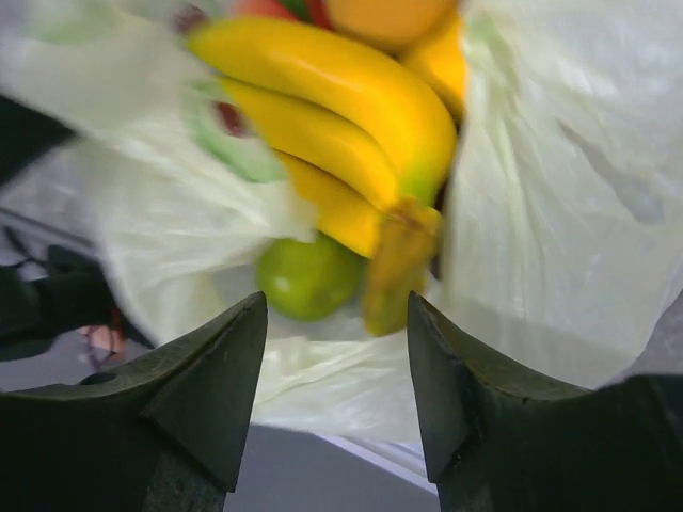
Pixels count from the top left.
**Question:** Which way is the round green fruit at (308, 277) from the fingertips, left or right, and how far? I need it in inches. Return JSON. Positive means left.
**Answer:** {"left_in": 0.9}

**Question:** If the hand keeps moving straight where it points, how far until the fingertips are level with the round green fruit at (308, 277)? I need it in inches. Return JSON.
**Answer:** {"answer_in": 3.2}

